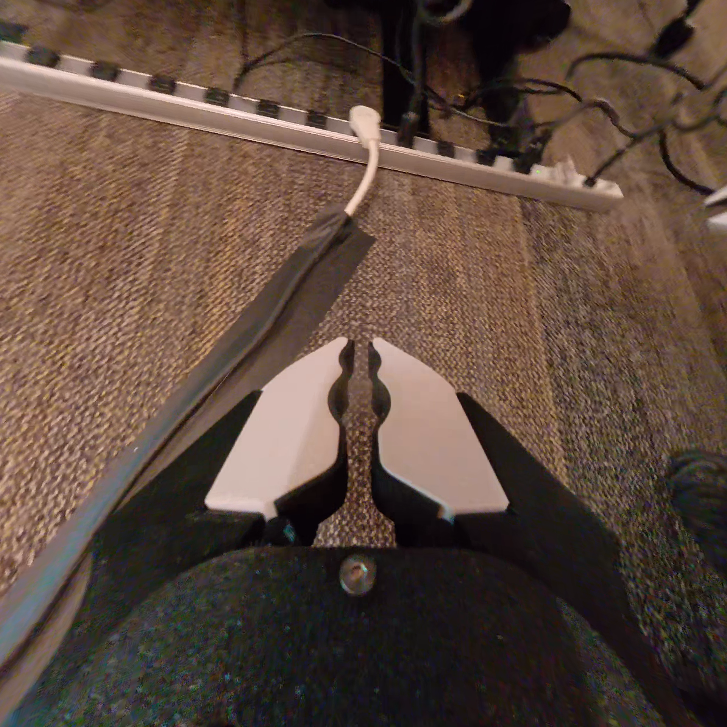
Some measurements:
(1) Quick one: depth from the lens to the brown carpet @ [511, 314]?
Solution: ~16.7 in
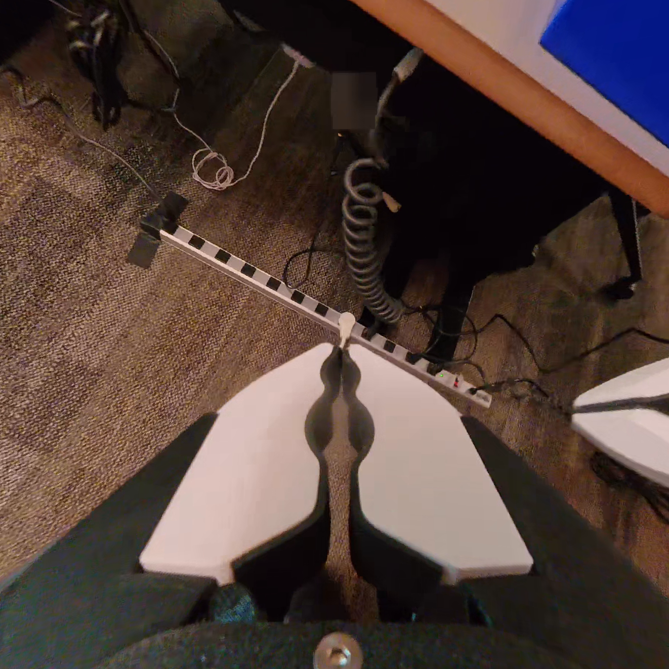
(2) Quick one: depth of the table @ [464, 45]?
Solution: ~13.8 in
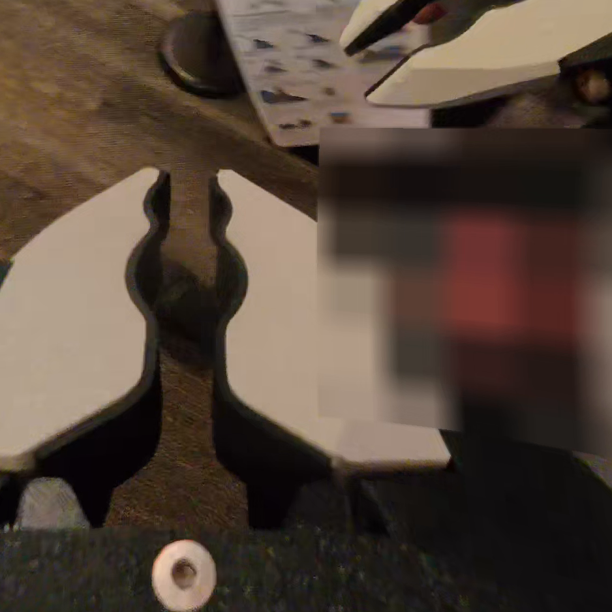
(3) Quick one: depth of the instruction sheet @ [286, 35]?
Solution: ~29.8 in
